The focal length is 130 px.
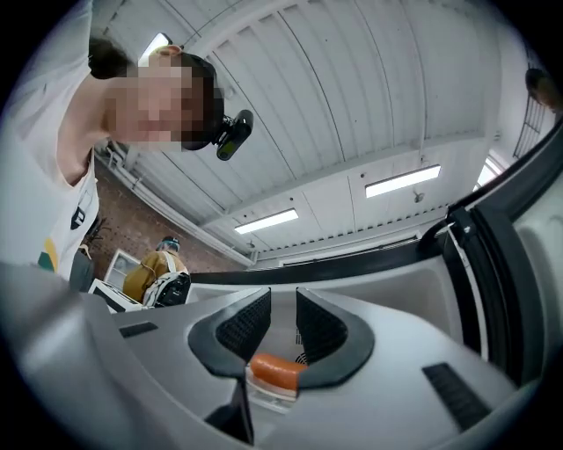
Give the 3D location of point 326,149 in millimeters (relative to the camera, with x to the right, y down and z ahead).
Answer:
(526, -870, 1415)

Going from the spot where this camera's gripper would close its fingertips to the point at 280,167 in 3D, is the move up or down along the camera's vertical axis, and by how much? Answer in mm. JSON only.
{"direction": "up", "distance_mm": 779}

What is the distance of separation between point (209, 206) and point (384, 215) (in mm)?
3395

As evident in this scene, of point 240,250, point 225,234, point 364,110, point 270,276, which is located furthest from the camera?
point 240,250

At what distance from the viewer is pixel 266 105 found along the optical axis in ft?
3.520

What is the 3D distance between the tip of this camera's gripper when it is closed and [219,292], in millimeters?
127

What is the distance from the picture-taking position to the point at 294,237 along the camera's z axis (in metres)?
3.030

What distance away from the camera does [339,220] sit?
7.955ft

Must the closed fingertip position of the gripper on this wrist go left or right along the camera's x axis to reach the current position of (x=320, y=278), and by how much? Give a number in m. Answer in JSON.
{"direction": "right", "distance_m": 0.045}

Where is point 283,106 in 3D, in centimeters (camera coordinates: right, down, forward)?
(1.2, -116.7, 107.7)

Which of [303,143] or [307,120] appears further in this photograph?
[303,143]

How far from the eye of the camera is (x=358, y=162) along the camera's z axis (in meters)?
1.387

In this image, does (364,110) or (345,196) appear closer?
(364,110)

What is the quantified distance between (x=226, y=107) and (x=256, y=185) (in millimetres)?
1087

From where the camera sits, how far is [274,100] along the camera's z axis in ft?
3.380

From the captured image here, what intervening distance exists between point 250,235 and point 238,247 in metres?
0.871

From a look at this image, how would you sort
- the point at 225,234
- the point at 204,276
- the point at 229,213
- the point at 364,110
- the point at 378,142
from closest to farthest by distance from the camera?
1. the point at 204,276
2. the point at 364,110
3. the point at 378,142
4. the point at 229,213
5. the point at 225,234

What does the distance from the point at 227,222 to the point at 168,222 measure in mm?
1219

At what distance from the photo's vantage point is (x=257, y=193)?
202.8 centimetres

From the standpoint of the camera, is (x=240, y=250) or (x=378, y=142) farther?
(x=240, y=250)

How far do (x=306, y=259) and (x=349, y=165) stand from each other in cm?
236.7

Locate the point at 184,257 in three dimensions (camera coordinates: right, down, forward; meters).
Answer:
(-1.982, 0.707, 2.279)

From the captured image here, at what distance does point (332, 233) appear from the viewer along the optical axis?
2788 mm

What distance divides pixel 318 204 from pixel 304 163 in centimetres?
75.8

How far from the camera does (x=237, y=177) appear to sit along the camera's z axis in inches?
70.78

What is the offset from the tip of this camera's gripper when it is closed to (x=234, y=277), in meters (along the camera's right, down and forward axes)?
(-0.063, 0.026, 0.072)

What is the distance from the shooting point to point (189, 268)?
2310 millimetres
